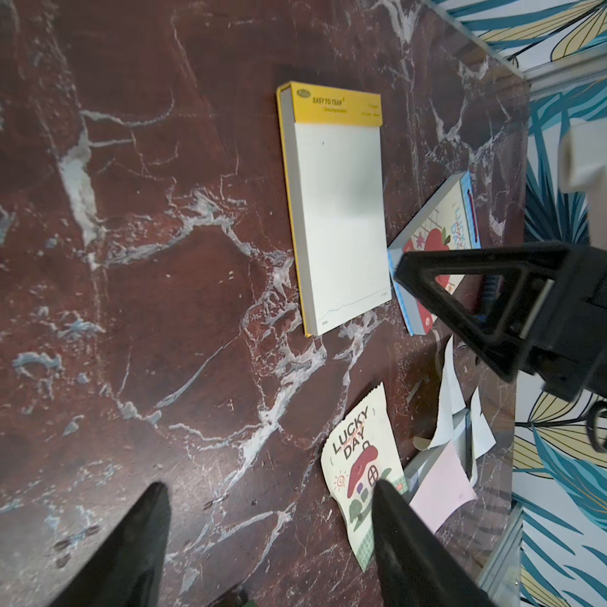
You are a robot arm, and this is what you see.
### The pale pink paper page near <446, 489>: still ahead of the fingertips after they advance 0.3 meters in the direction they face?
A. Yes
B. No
B. No

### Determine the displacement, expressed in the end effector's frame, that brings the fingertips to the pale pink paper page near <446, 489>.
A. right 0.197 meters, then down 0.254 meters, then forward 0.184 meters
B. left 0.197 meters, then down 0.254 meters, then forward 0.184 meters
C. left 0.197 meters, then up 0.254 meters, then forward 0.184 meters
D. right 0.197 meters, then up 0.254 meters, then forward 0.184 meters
A. right 0.197 meters, then down 0.254 meters, then forward 0.184 meters

